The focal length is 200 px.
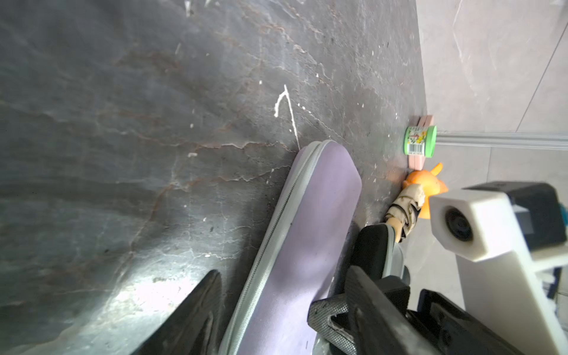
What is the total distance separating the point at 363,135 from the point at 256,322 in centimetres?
24.2

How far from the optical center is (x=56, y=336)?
0.078 metres

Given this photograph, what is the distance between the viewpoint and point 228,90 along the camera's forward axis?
0.392 feet

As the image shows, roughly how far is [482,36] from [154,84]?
647mm

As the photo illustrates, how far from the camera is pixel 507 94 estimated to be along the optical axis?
538mm

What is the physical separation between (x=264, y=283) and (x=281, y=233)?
0.029 meters

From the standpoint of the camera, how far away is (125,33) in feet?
0.269

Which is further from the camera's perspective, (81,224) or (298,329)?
(298,329)

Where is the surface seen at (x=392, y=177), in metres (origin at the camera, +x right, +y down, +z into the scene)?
(0.233, 0.016, 0.424)

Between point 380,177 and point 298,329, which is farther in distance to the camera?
point 380,177

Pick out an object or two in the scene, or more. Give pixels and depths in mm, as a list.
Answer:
- sleeve (307,233): 143 mm

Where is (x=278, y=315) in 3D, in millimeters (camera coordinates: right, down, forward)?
(-3, 91, 132)

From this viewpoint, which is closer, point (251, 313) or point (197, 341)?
point (197, 341)

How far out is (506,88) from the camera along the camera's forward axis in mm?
524

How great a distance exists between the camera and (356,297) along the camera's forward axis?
7.9 cm

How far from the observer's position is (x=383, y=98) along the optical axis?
32.2 centimetres

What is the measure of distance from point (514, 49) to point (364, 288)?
66.9 centimetres

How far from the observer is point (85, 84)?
0.075m
